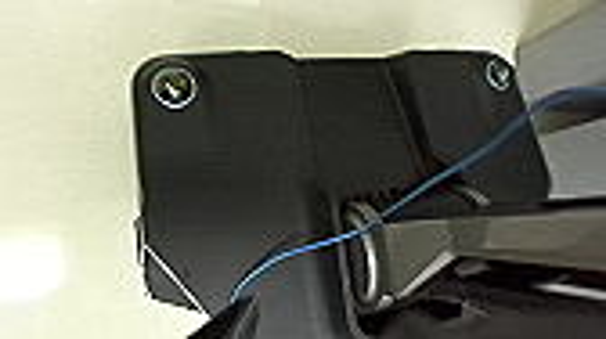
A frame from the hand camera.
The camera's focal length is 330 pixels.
Q: What distance is the point at [293, 200] from the camera at?
(A) 42 cm
(B) 17 cm
(C) 65 cm
(D) 27 cm
A: A
Q: Give me the direct distance from the point at [225, 207] to the point at [582, 232].
(A) 33 cm
(B) 7 cm
(C) 11 cm
(D) 20 cm
A: A
Q: Hey, which is nearer the camera, the point at [164, 283] or the point at [84, 214]?
(A) the point at [84, 214]
(B) the point at [164, 283]
A: B
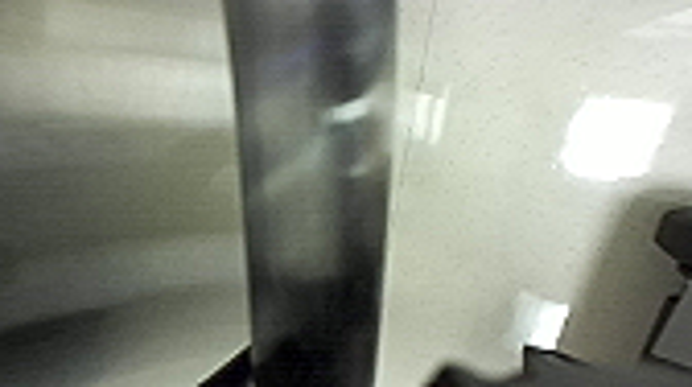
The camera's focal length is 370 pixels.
Q: What distance is the point at [586, 294] from the camera at?
(A) 76 cm
(B) 349 cm
(C) 163 cm
A: A
Q: Give me the direct distance from the point at [298, 261] to the point at [467, 117].
(A) 35 cm
(B) 149 cm
(C) 72 cm
(D) 310 cm
A: C
Q: Hey, which is nearer the camera, the point at [562, 236] or the point at [459, 335]?
(A) the point at [562, 236]
(B) the point at [459, 335]
A: A
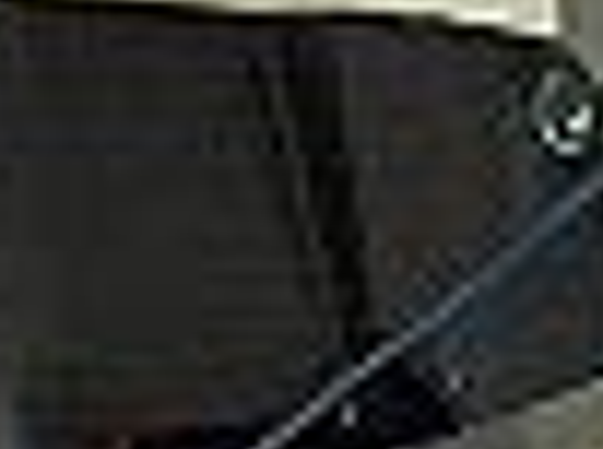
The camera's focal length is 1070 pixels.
Q: What distance is the point at [41, 372] from the camera at?
(A) 162 cm
(B) 24 cm
(C) 86 cm
(D) 46 cm
A: D
Q: Give me the direct distance from the point at [455, 53] to the point at [41, 372].
(A) 35 cm
(B) 75 cm
A: A
Q: Hey, which is nearer the camera, the point at [396, 395] or the point at [585, 301]?
(A) the point at [396, 395]
(B) the point at [585, 301]
A: A
